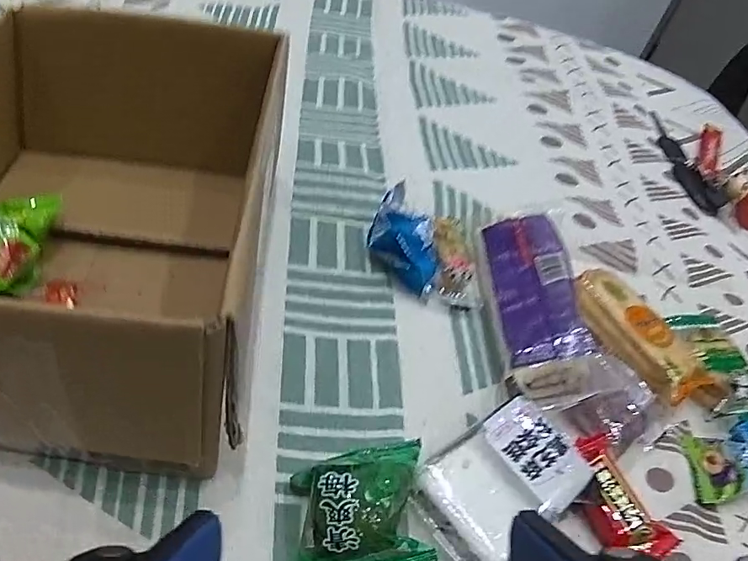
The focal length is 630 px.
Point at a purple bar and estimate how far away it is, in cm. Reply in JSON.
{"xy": [527, 263], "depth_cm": 32.8}
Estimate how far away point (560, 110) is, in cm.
49.4
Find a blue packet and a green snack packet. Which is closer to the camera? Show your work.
Blue packet: at (401, 244), depth: about 31.6 cm
Green snack packet: at (359, 491), depth: about 22.7 cm
Depths: 22.7 < 31.6
Answer: green snack packet
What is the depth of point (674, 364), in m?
0.312
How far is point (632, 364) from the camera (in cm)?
32.3
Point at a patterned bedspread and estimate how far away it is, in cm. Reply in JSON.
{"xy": [476, 81], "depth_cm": 49.1}
